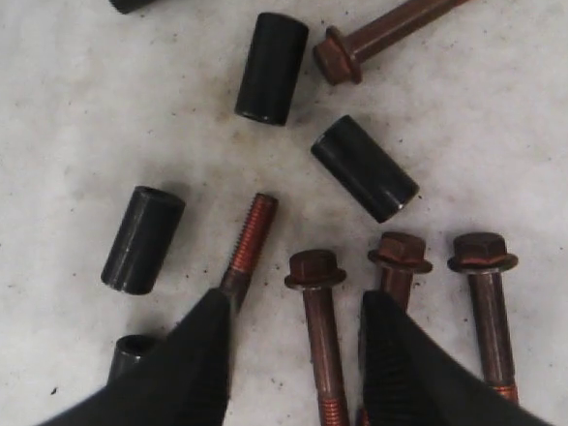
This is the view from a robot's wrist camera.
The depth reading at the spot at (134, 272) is 0.16 metres.
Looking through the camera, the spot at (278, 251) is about 0.17 metres away.
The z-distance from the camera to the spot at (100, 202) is 0.18 metres.
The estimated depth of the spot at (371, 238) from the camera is 0.17 metres.
